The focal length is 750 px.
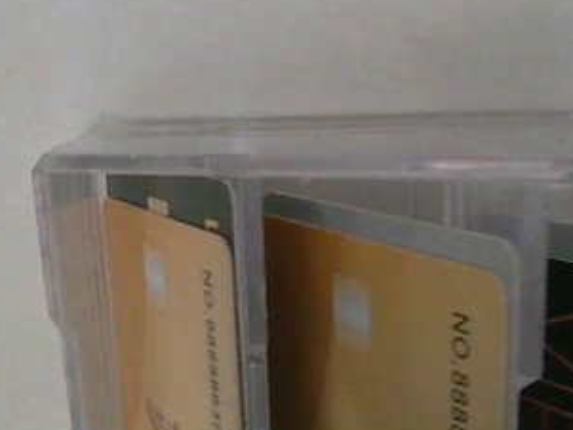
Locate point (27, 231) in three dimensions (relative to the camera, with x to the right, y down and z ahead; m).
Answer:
(-0.054, 0.003, 0.158)

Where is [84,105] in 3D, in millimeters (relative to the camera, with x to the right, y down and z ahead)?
(-40, -22, 150)

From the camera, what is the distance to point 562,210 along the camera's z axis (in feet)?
0.41

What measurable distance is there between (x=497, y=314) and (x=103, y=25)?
3.90 inches

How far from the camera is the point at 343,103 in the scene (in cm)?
13.7

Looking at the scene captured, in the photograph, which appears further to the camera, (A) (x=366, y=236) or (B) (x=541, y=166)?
(B) (x=541, y=166)

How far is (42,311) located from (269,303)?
0.246ft

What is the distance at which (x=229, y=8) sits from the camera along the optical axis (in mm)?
139

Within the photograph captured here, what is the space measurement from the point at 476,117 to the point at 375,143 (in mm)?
19

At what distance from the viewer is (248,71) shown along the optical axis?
0.460 feet

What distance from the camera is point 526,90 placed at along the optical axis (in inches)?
5.05

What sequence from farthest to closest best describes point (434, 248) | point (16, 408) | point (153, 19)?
point (16, 408) > point (153, 19) > point (434, 248)

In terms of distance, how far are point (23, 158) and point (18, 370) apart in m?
0.05

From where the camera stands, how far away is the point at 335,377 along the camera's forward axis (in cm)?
9.9

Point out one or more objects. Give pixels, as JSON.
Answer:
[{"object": "clear plastic case", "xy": [311, 141]}]

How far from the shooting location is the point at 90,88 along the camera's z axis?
0.15 meters

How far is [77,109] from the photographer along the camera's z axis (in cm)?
15.1

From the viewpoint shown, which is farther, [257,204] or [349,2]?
[349,2]
